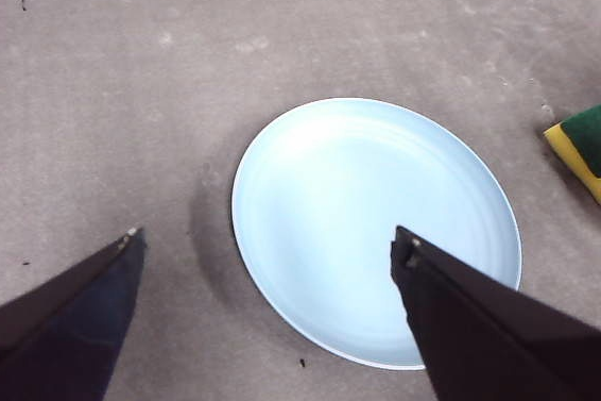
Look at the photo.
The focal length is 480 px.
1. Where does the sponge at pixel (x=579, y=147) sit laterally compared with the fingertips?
10.1 in right.
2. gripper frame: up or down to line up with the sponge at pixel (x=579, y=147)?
Down.
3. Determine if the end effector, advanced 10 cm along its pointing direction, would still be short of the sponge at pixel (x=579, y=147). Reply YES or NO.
YES.
